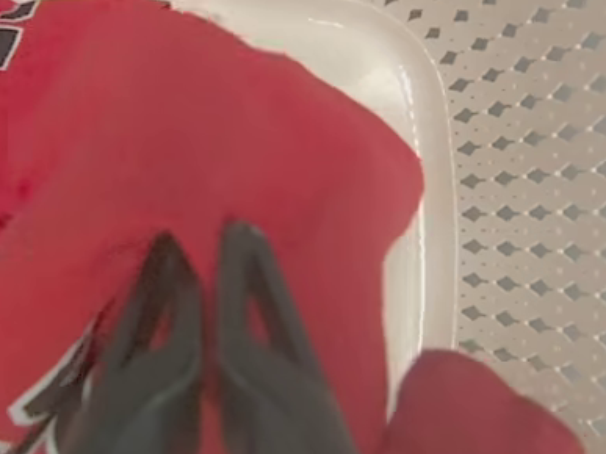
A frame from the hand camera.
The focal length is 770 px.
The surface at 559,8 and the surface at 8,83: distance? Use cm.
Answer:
16.1 centimeters
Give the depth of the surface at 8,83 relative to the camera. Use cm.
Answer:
20.3 centimeters
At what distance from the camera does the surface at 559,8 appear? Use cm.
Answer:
23.7 centimeters
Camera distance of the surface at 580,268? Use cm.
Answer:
24.8 centimeters
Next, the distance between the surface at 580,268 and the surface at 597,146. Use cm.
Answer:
3.8 centimeters
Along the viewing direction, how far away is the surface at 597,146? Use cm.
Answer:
24.0 centimeters
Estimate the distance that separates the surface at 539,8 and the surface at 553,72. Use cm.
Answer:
2.1 centimeters
